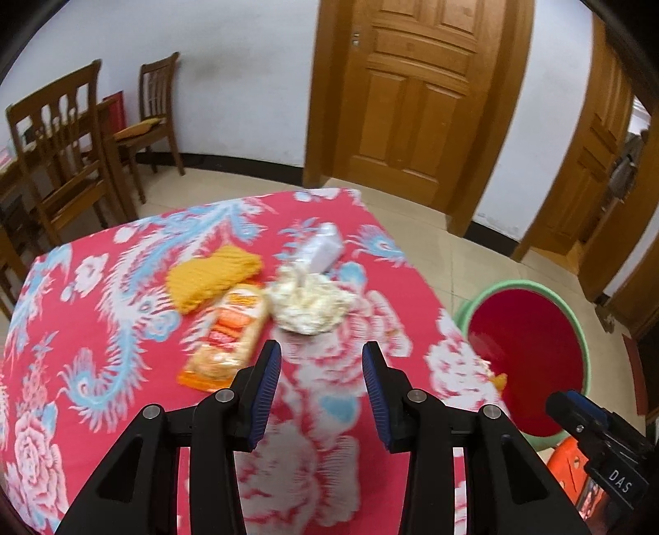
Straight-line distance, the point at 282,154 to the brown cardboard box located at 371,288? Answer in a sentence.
No brown cardboard box in view, so I can't say.

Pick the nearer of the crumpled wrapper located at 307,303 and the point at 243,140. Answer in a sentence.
Comparing the crumpled wrapper located at 307,303 and the point at 243,140, the smaller distance from the camera belongs to the crumpled wrapper located at 307,303.

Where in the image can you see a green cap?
I can't spot any green cap.

